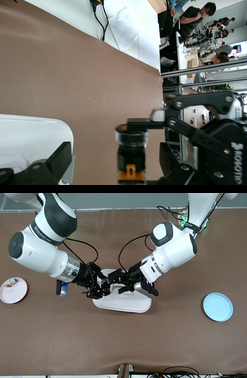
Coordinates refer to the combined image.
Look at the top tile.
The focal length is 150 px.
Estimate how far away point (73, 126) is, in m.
0.560
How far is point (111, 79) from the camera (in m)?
0.766
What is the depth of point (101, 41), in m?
0.726
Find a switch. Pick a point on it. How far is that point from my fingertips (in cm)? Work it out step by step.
Where the fingertips would meet: pixel (115, 150), depth ≈ 16.4 cm
Switch: pixel (130, 154), depth ≈ 21.4 cm
Forward = object depth - fingertip depth = 21.4 - 16.4 = 5.0 cm
Right of the fingertips ≈ 1.9 cm
Down from the fingertips ≈ 2.4 cm
Straight-line distance = √(forward² + right² + down²) = √(5.0² + 1.9² + 2.4²) = 5.9 cm
